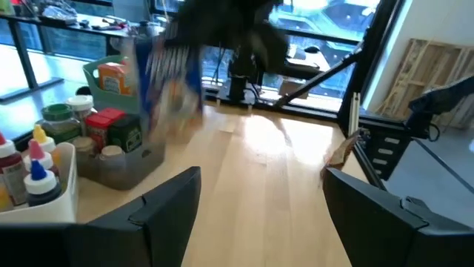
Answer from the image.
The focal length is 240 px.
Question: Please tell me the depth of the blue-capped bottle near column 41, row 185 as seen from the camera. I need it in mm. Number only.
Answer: 276

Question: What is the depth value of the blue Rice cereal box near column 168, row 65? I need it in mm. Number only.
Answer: 262

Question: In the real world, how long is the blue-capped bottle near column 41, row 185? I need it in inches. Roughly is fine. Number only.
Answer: 2

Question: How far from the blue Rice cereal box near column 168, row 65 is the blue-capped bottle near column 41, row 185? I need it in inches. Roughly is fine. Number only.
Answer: 8

